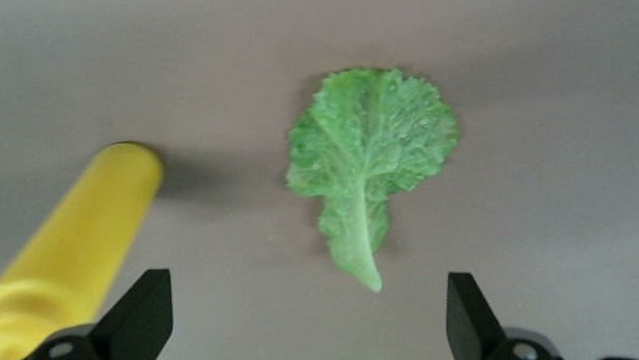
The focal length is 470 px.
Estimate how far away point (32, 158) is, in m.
0.331
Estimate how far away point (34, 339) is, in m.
0.205
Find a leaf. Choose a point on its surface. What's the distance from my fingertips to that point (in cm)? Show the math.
Where the fingertips would meet: at (313, 282), depth ≈ 16.4 cm
Leaf: at (378, 130), depth ≈ 32.0 cm
Ahead = object depth - fingertip depth = 32.0 - 16.4 = 15.6 cm
Right of the fingertips ≈ 3.4 cm
Down from the fingertips ≈ -4.7 cm
Straight-line distance = √(ahead² + right² + down²) = √(15.6² + 3.4² + (-4.7)²) = 16.6 cm
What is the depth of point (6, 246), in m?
0.364
